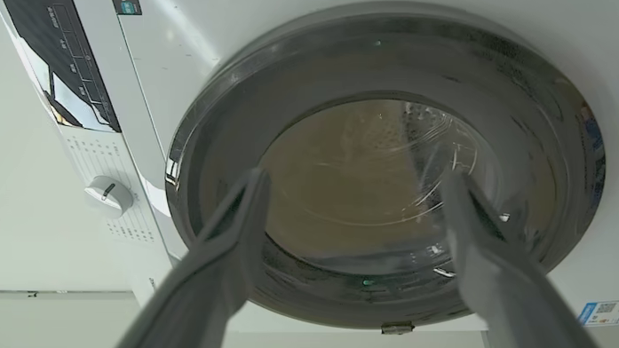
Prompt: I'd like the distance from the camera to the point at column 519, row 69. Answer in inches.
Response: 15 inches

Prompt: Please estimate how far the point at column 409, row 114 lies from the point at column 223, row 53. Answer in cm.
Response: 21 centimeters

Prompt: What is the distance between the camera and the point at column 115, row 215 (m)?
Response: 0.59 meters

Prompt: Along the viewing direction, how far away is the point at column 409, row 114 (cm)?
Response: 49 centimeters

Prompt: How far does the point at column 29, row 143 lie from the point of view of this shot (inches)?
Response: 45 inches

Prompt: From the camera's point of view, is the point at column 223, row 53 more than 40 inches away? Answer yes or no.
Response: No

